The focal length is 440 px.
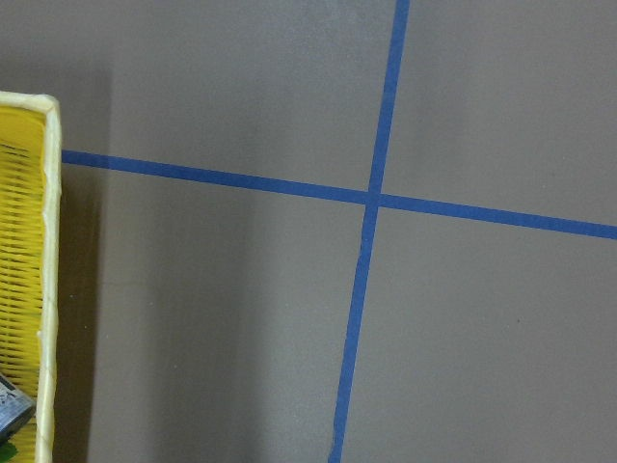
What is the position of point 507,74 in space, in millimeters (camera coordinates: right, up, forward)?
(154, 120, 344)

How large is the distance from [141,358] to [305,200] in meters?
0.180

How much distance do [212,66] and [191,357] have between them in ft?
0.749

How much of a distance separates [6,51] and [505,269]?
42.5 centimetres

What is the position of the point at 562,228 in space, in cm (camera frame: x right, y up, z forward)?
(19.9, 0.1, 34.9)

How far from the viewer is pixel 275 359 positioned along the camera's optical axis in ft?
1.160

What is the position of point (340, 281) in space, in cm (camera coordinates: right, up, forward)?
(2.5, -4.0, 35.1)

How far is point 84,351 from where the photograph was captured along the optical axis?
352 mm

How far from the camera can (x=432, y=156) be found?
0.346 metres

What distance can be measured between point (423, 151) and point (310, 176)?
9.0 centimetres

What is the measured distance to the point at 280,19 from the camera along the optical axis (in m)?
0.342

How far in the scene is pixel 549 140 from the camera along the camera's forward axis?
0.346 meters

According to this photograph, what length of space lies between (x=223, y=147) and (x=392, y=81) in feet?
0.462

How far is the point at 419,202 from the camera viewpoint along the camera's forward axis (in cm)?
34.8

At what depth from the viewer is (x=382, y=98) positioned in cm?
34.4

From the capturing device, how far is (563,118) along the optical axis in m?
0.345

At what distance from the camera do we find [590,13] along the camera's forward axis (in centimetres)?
34.1

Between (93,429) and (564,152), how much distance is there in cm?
43.2
